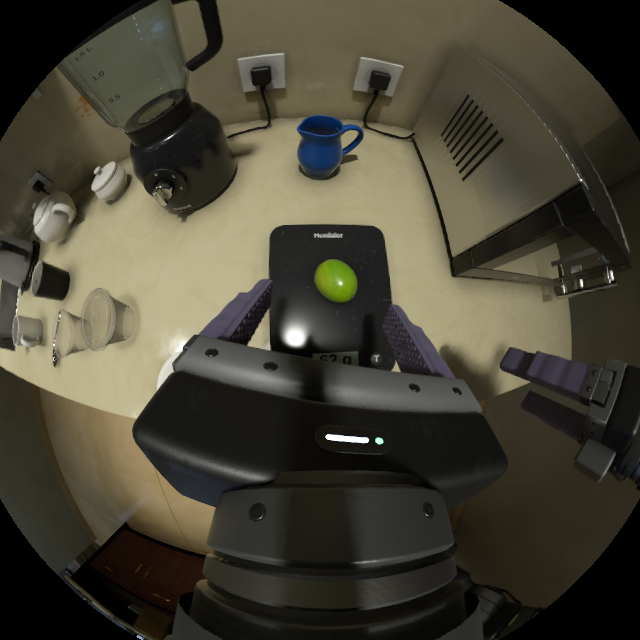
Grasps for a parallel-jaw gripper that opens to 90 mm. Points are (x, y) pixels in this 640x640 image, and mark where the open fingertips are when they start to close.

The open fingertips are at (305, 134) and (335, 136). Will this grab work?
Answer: No

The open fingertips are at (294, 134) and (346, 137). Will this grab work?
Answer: Yes

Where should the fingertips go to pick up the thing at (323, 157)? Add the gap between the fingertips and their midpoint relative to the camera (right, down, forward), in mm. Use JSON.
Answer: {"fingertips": [[291, 139], [347, 144]], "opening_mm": 87, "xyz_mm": [-1, -272, 259]}

